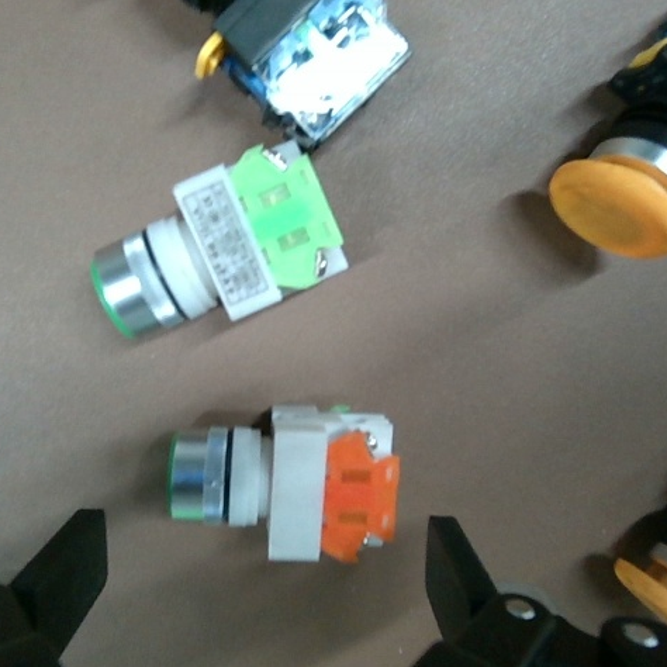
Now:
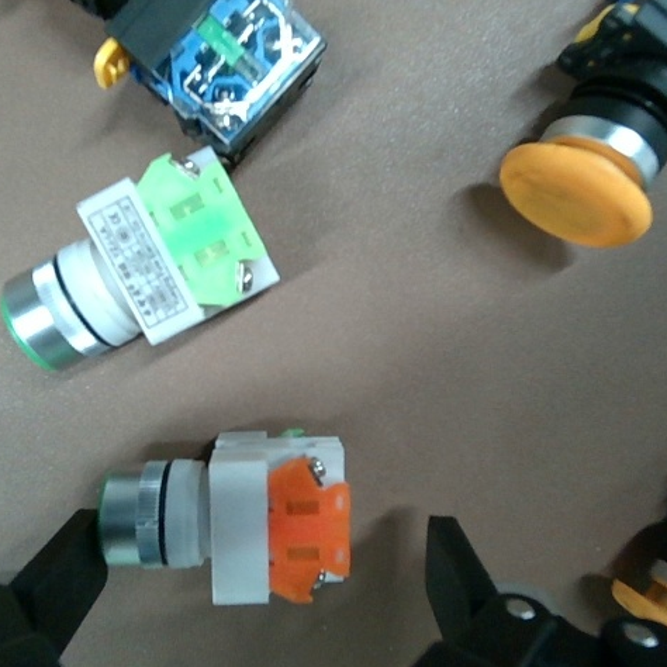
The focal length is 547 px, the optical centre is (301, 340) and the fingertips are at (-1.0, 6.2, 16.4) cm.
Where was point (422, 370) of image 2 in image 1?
[462, 359]
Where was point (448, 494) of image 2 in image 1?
[473, 474]
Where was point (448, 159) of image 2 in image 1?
[501, 166]
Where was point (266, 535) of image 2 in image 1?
[322, 500]
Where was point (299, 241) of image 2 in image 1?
[358, 232]
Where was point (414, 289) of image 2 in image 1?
[460, 284]
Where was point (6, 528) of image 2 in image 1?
[69, 480]
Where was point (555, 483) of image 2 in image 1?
[570, 470]
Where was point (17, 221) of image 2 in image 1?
[99, 193]
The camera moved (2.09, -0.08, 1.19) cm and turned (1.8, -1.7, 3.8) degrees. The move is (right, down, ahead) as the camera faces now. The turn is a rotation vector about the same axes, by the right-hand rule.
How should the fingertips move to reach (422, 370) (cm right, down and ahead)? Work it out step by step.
Match in image 1: (462, 359)
Lens distortion: small
Without the rotation = (462, 359) rotated by (-1.8, 1.7, -3.8) degrees = (481, 365)
Shift in x = 481 - 422 = 59 px
Pixels from centre = 481 - 301 = 180 px
Depth = (focal length * move right - pixels from centre * move ahead) / shift = (547 * 2.09 - 180 * 1.19) / 59 = (1143.23 - 214.2) / 59 = 929.03 / 59 = 15.7 cm
Right of the camera = (x - centre x) * depth / focal length = (422 - 301) * 15.7 / 547 = 3.5 cm
Down from the camera = (y - centre y) * depth / focal length = (370 - 340) * 15.7 / 547 = 0.9 cm
Offset = (right, down, depth) - fingertips = (3.5, 0.9, 15.7) - (-1.0, 6.2, 16.4) = (4.5, -5.3, -0.7) cm
If I closed now, would that point be between the fingertips? no
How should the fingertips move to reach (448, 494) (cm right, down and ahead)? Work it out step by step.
Match in image 1: (473, 474)
Lens distortion: small
Without the rotation = (473, 474) rotated by (-1.8, 1.7, -3.8) degrees = (502, 481)
Shift in x = 502 - 448 = 54 px
Pixels from centre = 502 - 301 = 201 px
Depth = (focal length * move right - pixels from centre * move ahead) / shift = (547 * 2.09 - 201 * 1.19) / 54 = (1143.23 - 239.19) / 54 = 904.04 / 54 = 16.7 cm
Right of the camera = (x - centre x) * depth / focal length = (448 - 301) * 16.7 / 547 = 4.5 cm
Down from the camera = (y - centre y) * depth / focal length = (494 - 340) * 16.7 / 547 = 4.7 cm
Offset = (right, down, depth) - fingertips = (4.5, 4.7, 16.7) - (-1.0, 6.2, 16.4) = (5.5, -1.5, 0.3) cm
If I closed now, would that point be between the fingertips? no
